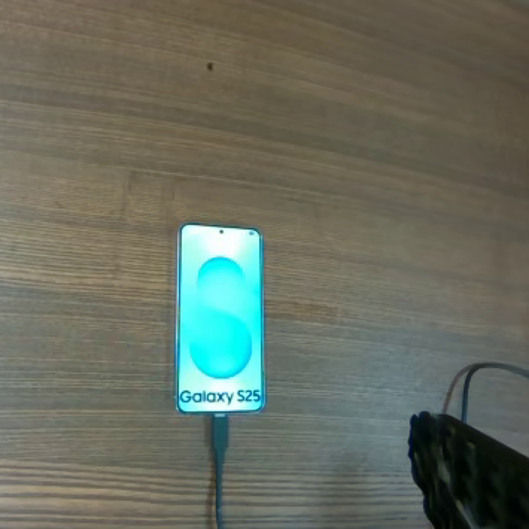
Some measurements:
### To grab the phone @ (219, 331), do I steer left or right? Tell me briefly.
Measured against the claw, the phone @ (219, 331) lies right.

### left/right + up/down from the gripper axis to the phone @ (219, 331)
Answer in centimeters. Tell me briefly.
Move 2 centimeters to the right and 14 centimeters down.

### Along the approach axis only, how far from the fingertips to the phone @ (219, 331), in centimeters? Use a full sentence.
The gripper's remaining advance to be level with the phone @ (219, 331) is 25 centimeters.

